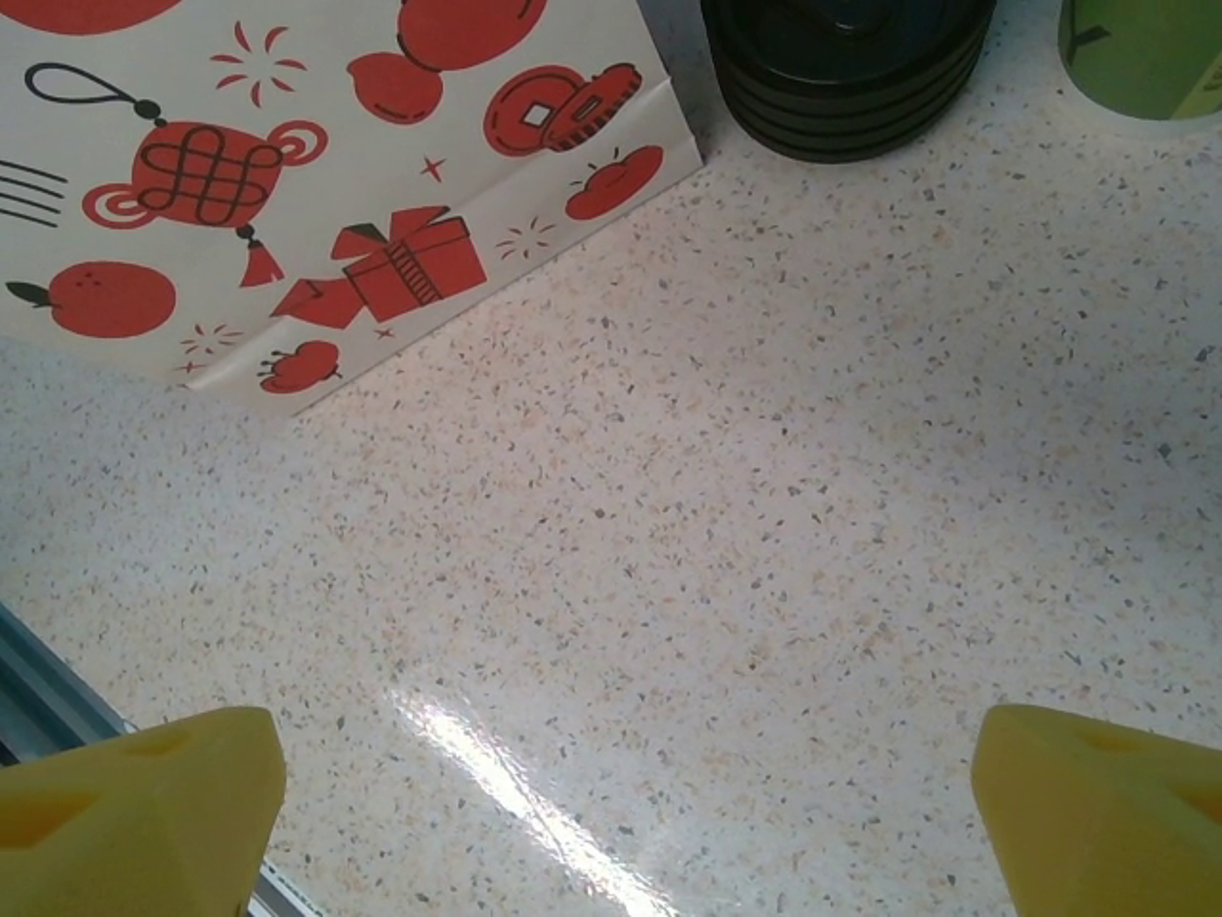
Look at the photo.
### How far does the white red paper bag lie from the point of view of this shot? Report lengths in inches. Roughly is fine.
About 9in

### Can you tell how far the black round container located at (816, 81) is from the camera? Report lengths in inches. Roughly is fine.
About 9in

